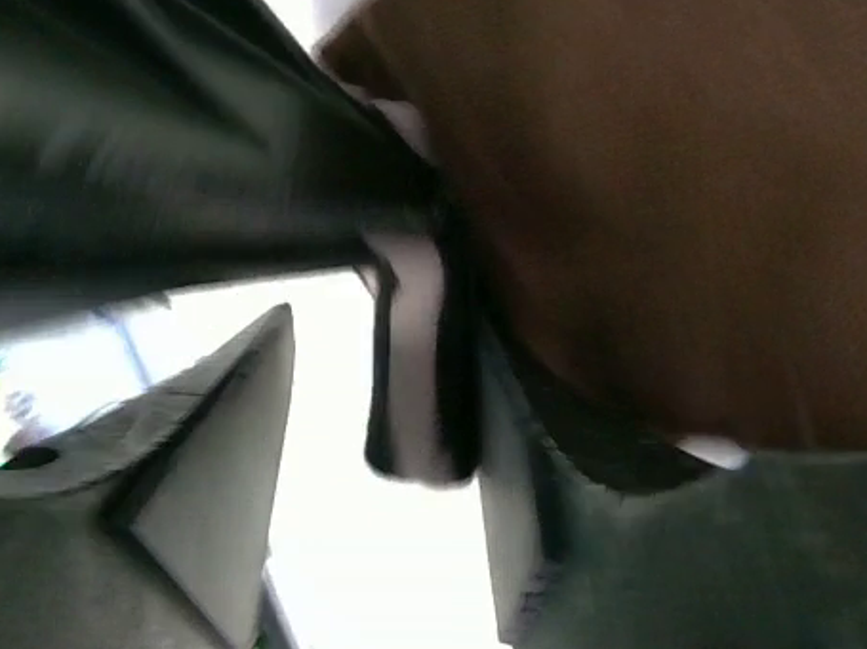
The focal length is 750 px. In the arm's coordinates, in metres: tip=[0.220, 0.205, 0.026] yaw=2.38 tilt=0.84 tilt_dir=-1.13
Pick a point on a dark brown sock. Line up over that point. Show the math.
Dark brown sock: pixel (696, 158)
Where the gripper would land: (440, 285)
Gap right in the picture ≈ 0.048 m
Gap up in the picture ≈ 0.050 m
Picture right, in the arm's axes = (cos(yaw), sin(yaw)) = (cos(2.38), sin(2.38)) = (-0.724, 0.690)
Picture up, in the arm's axes = (-sin(yaw), cos(yaw)) = (-0.690, -0.724)
Move = gap right × picture right + gap up × picture up = 0.048 × (-0.724, 0.690) + 0.050 × (-0.690, -0.724) = (-0.069, -0.003) m
Target = tip + move = (0.220, 0.205) + (-0.069, -0.003) = (0.151, 0.202) m
Length of the move = √((-0.069)² + (-0.003)²) = 0.069 m
Lined up to begin with (within 0.02 m)? 0.069 ≥ 0.02, so no
